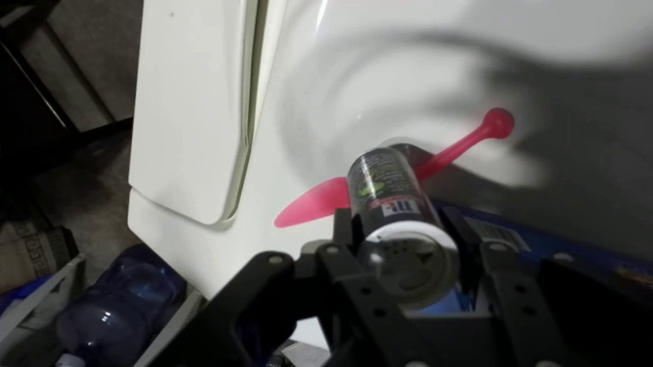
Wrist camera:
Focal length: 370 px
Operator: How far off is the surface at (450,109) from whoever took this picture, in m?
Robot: roughly 0.244 m
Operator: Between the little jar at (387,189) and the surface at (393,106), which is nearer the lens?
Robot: the little jar at (387,189)
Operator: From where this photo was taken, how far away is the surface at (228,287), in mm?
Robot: roughly 105 mm
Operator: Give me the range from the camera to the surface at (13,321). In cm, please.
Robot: roughly 136.0 cm
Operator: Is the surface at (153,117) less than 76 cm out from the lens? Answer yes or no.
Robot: yes
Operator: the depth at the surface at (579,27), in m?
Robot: roughly 0.214 m
